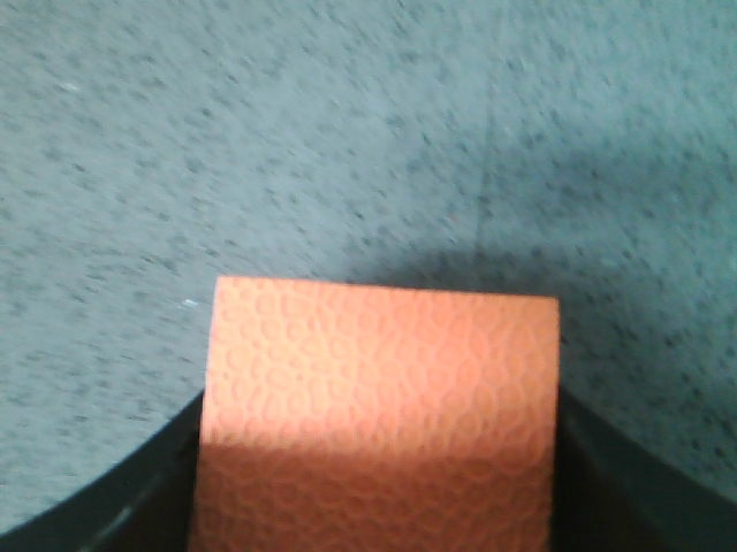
Tell me the distance between the camera and the spot at pixel (x=160, y=145). Measure in millimeters. -> 202 mm
Guess how far the spot at pixel (x=576, y=335) is from the lens. Measure in millimeters. -> 171 mm
Which is closest to the camera between the spot at pixel (x=587, y=91) and the spot at pixel (x=318, y=308)? -> the spot at pixel (x=318, y=308)
Which lies at the greater depth: the spot at pixel (x=309, y=426) or the spot at pixel (x=248, y=93)? -> the spot at pixel (x=248, y=93)
If you stretched a string from the spot at pixel (x=576, y=335) straight to the spot at pixel (x=160, y=145), how long would it be (millimeters)? -> 153 mm
More than 100 mm between the camera and the spot at pixel (x=62, y=534)? Answer yes or no. -> no
